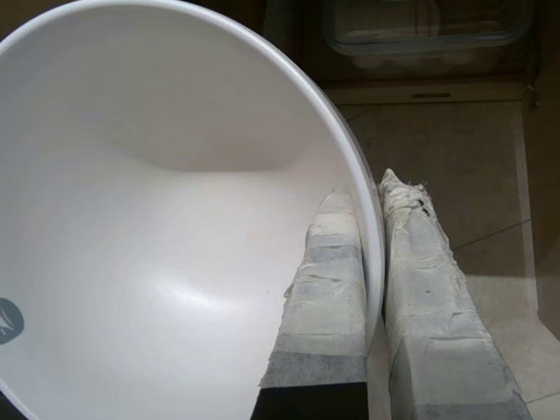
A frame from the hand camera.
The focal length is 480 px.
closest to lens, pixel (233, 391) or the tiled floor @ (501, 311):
pixel (233, 391)
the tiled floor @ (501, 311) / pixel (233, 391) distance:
89 centimetres
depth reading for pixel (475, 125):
92 centimetres
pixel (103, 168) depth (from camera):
16 centimetres
